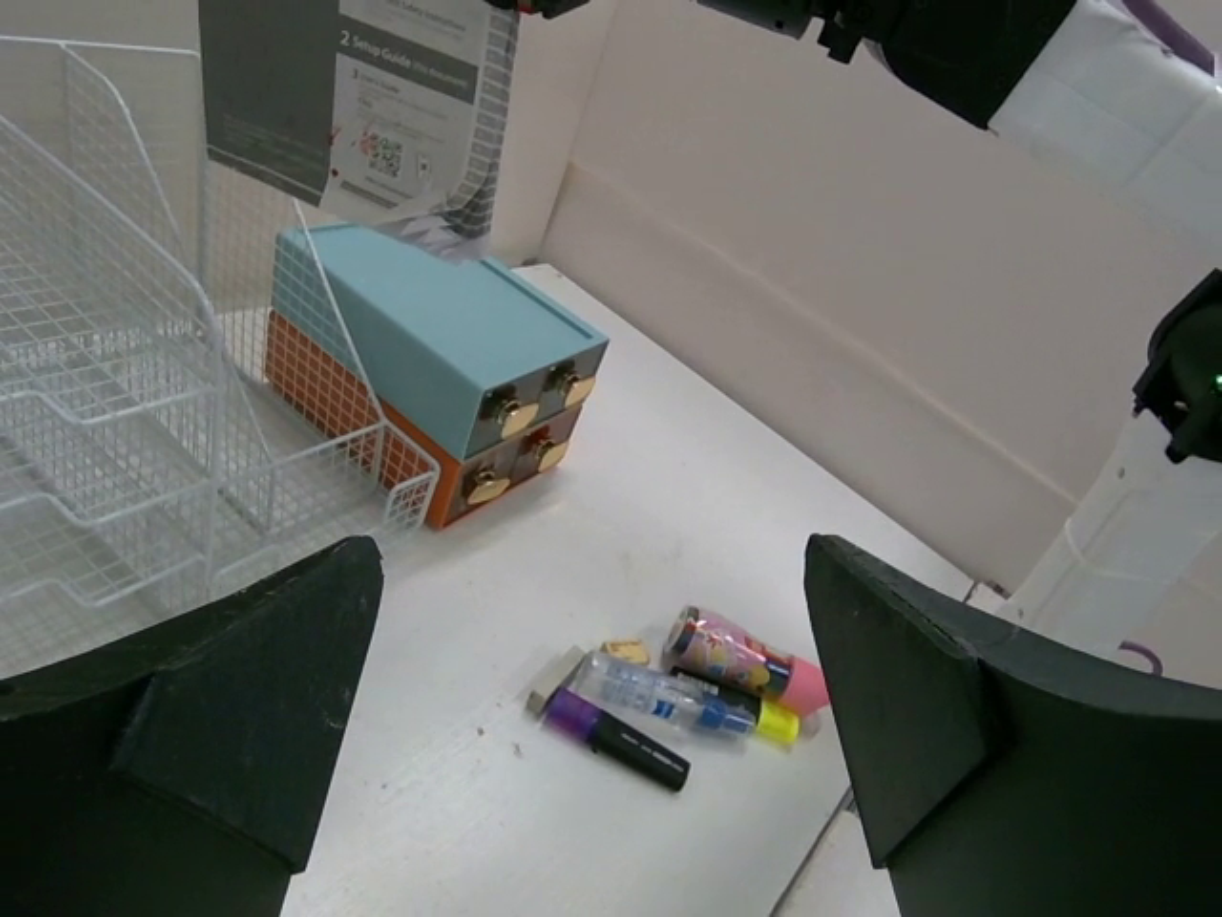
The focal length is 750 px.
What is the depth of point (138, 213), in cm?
59.4
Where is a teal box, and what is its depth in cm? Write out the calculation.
Position in the image: (468, 352)
Edges: (289, 232), (554, 413)
Span in pixels = √((554 − 289)² + (413 − 232)²) = 321 px
Physical span ≈ 24.6 cm
Depth = focal length × physical span / span in pixels = 750 × 24.6 / 321 = 57.5 cm
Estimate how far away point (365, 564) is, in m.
0.141
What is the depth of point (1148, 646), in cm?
75.8
